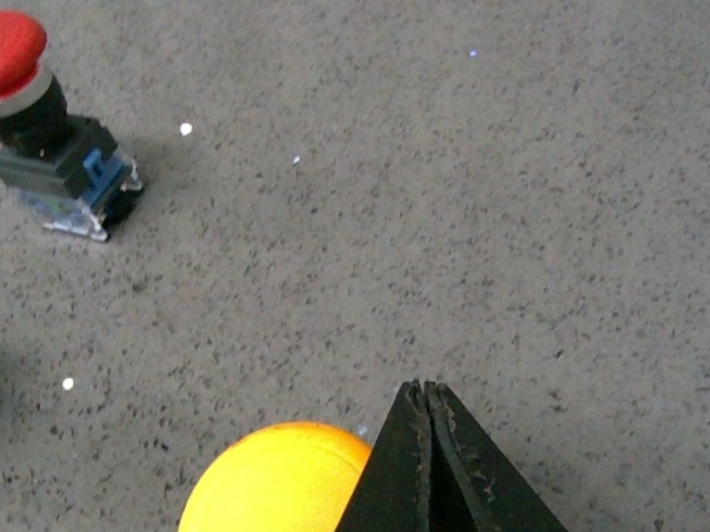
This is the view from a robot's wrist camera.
Estimate the distance that separates the round yellow cap @ (x=266, y=525) and the point at (x=121, y=192). (in centimeters) No need to be exact. Just the number.
Answer: 18
For this image, determine the depth of the point at (x=121, y=192). (in centimeters) No need to be exact. Just the number.
Answer: 23
Let me know the depth of the point at (x=355, y=283). (in centimeters) No need to be exact. Just the number.
Answer: 21
Given 18 cm, is the round yellow cap @ (x=266, y=525) nearer the camera than that?
Answer: Yes
Compute the norm of the vector from the point at (x=57, y=330) to the point at (x=17, y=23). (in centimeters) No need to be exact. Just the number.
Answer: 10
Quick sanity check: the point at (x=82, y=304) more than 10 cm out from the camera?
Answer: Yes
Measure how far the point at (x=294, y=371) and the point at (x=33, y=397) are from each other. (in centimeters) No need to be exact. Just the number.
Answer: 9
